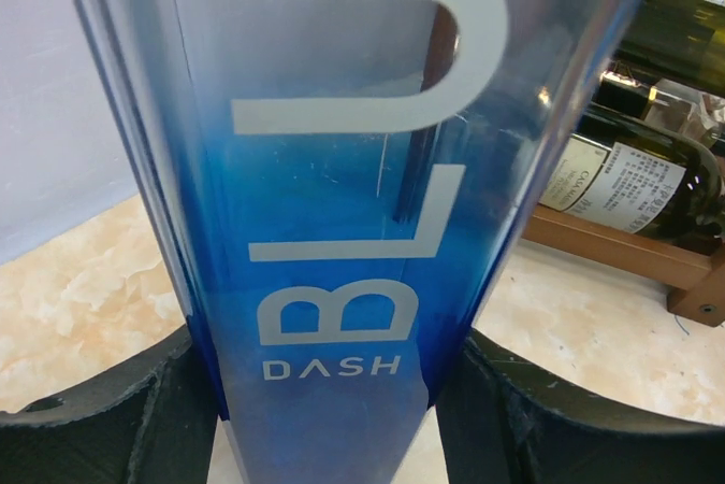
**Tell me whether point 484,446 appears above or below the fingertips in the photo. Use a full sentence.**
In the photo, point 484,446 is below the fingertips.

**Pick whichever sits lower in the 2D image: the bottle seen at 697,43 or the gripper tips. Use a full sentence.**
The gripper tips are lower in the 2D image.

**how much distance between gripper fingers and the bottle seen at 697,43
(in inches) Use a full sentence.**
The gap from the gripper tips to the bottle seen at 697,43 is around 9.2 inches.

